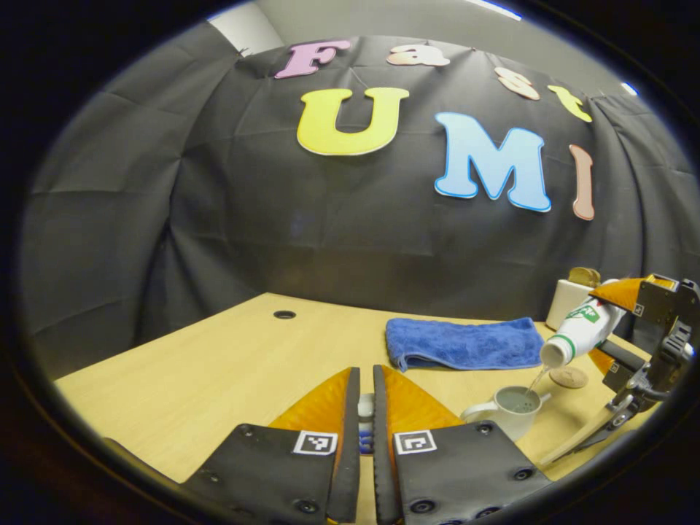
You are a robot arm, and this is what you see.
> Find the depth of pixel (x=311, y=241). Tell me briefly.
0.698 m or so.
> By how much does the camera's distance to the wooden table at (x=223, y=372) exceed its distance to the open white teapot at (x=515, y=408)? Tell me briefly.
Around 0.135 m deeper.
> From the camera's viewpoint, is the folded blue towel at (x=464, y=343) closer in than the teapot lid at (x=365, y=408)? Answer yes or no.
no
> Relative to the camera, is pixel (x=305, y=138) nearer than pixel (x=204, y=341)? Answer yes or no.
no
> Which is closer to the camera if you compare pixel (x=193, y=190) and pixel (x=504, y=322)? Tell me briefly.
Going with pixel (x=504, y=322).
